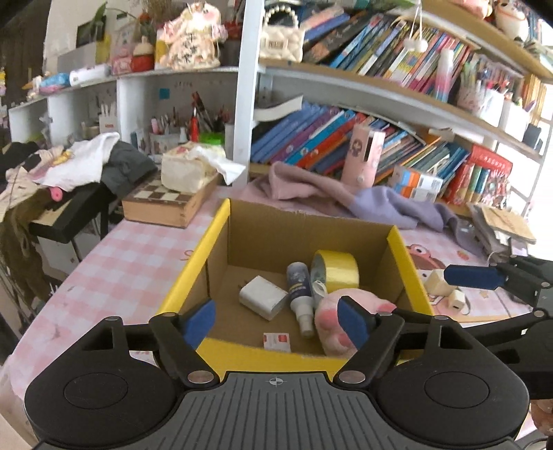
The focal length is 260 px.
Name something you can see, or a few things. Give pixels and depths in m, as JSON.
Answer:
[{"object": "pink checked tablecloth", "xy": [138, 256], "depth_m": 0.388}, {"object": "small white-and-red card packet", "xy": [277, 342], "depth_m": 0.281}, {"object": "yellow-rimmed brown cardboard box", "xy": [394, 239], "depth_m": 0.316}, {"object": "pink plush paw toy", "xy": [329, 319], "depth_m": 0.235}, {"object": "small dark spray bottle", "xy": [300, 294], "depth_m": 0.325}, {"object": "white rectangular charger block", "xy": [263, 302], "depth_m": 0.314}]

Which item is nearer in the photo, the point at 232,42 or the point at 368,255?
the point at 368,255

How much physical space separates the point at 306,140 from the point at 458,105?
451mm

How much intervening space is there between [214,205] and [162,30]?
461 mm

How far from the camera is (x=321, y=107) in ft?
1.967

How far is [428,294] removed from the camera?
1.284ft

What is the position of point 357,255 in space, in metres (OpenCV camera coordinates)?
(0.114, 0.024, 0.355)

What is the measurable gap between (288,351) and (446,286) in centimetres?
30.2

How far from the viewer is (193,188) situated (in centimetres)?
47.6

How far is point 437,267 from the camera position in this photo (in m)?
0.461

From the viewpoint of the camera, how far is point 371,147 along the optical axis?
545 mm

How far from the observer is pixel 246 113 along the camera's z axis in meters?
0.539

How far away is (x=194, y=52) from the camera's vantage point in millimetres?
456

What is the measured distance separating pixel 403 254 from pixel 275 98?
2.257 ft

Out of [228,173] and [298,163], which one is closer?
[228,173]

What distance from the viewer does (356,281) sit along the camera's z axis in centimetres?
29.3

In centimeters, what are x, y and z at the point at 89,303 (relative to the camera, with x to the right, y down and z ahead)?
(-27.0, 9.1, 29.1)

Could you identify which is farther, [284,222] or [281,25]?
[281,25]
